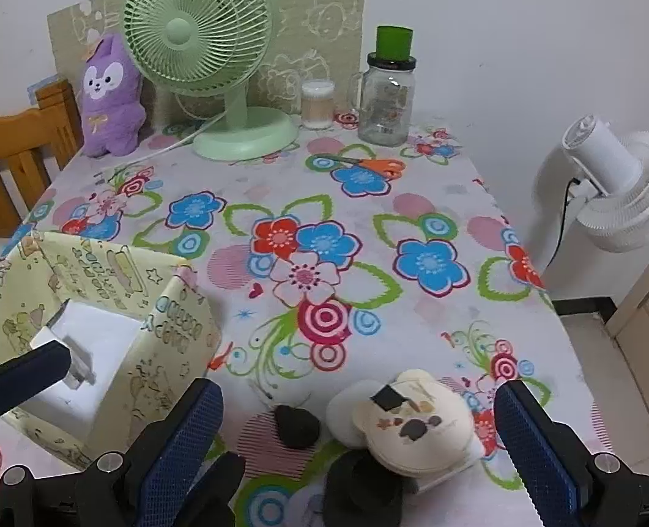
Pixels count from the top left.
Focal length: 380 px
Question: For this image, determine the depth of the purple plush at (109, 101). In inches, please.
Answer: 20.2 inches

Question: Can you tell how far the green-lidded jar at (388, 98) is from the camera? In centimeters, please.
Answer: 51.4 centimeters

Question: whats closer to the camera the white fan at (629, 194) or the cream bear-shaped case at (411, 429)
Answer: The cream bear-shaped case

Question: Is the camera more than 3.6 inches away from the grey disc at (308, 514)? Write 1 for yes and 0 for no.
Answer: 1

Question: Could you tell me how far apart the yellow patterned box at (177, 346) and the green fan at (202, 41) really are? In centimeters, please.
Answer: 34.5 centimeters

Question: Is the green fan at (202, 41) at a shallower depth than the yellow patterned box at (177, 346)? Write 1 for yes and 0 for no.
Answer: 0

